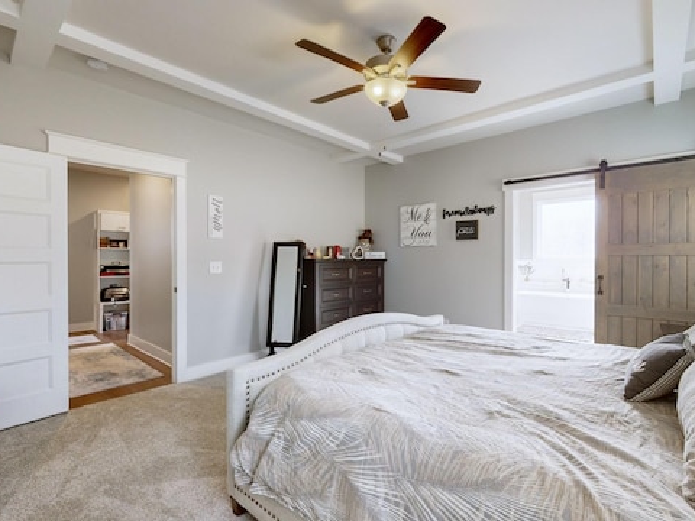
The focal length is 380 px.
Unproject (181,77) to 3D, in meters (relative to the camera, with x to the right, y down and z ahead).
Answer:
(-1.22, -1.37, 2.92)

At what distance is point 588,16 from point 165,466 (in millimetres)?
3612

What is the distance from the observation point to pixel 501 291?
13.6 feet

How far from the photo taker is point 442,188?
4.68 metres

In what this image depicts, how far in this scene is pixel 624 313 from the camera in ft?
10.9

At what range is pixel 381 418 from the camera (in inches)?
49.7

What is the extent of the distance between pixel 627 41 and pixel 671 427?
2464mm

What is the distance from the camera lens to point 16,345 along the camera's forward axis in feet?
9.30

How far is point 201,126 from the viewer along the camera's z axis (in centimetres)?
391

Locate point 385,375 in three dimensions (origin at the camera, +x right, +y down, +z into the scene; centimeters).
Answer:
(18, 52, 170)

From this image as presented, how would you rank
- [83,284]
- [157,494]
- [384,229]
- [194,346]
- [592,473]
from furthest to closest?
[83,284] → [384,229] → [194,346] → [157,494] → [592,473]

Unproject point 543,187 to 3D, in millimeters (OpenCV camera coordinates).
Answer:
(2069, -765, 3822)

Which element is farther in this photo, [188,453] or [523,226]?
[523,226]

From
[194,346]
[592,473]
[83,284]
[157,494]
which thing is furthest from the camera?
[83,284]

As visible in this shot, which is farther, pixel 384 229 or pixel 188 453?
pixel 384 229

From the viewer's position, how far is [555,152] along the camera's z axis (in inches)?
147

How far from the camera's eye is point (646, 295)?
3.19m

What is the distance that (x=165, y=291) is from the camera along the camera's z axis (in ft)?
14.6

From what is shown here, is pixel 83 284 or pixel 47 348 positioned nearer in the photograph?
pixel 47 348

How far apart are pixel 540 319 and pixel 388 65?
4657 millimetres

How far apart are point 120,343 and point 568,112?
6.10 m

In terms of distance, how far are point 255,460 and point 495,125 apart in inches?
142

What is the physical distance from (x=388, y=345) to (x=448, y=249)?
2.65m
